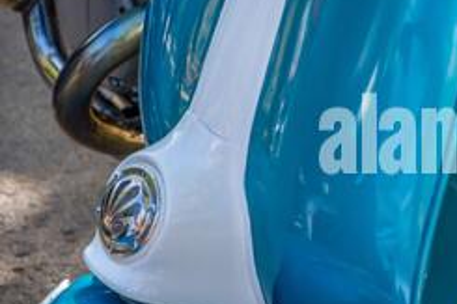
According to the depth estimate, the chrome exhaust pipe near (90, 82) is two hundred nineteen centimetres from the camera.
